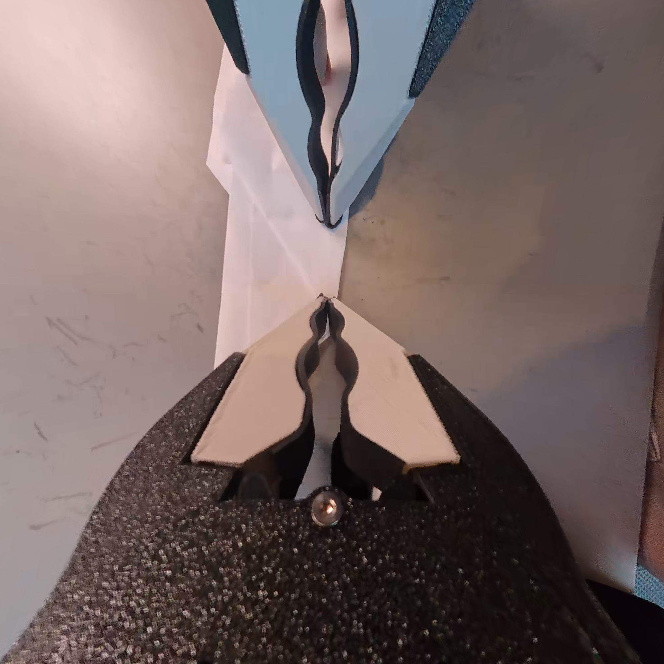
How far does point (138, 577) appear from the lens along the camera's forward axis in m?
0.043

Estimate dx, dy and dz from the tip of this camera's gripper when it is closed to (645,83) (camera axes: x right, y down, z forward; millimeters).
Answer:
(173, -122, 1)

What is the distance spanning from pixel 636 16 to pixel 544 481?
0.865ft

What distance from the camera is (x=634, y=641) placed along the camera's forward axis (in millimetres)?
152

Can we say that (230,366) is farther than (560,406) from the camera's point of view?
No

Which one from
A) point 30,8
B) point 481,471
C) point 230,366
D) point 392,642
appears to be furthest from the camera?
point 30,8

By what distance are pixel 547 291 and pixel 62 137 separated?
0.904 ft

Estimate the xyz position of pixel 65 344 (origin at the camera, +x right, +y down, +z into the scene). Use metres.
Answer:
(-0.144, 0.007, 0.151)

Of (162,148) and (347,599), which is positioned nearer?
(347,599)

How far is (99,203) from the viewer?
14.8 cm

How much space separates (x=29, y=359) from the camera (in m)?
0.151

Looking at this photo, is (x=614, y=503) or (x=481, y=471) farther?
(x=614, y=503)

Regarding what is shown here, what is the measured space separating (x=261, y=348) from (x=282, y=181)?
0.101 m

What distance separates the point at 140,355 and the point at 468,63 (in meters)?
0.239

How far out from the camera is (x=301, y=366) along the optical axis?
93mm

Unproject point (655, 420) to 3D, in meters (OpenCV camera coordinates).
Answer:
(0.191, 0.052, 0.164)

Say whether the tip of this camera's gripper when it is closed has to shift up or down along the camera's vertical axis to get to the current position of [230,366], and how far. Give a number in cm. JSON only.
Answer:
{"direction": "down", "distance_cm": 2.6}

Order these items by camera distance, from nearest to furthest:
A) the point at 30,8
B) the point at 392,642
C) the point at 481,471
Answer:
1. the point at 392,642
2. the point at 481,471
3. the point at 30,8

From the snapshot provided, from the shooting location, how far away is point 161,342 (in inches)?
6.03

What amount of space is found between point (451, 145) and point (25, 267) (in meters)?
0.238

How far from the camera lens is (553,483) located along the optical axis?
0.165 metres

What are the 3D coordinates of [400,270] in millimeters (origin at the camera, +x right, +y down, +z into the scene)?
(38, -35, 156)

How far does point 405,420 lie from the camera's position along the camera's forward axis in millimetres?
74

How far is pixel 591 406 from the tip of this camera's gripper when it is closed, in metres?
0.163

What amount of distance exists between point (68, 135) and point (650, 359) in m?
0.345

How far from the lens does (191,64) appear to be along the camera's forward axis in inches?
5.74

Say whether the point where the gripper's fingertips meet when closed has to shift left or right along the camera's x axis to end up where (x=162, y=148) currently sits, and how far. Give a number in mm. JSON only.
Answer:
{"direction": "left", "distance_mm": 90}
